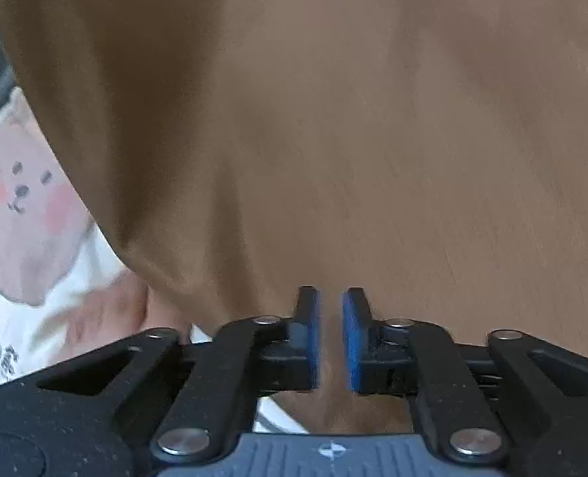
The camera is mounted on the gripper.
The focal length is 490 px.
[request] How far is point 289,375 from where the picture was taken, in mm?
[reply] About 98 mm.
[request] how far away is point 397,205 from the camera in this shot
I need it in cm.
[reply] About 21.1 cm.
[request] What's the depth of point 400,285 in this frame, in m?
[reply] About 0.198 m.
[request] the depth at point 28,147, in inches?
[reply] About 14.9 in.
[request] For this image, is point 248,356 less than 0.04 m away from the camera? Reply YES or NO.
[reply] NO.
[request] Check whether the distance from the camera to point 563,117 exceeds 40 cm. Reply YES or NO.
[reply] NO.
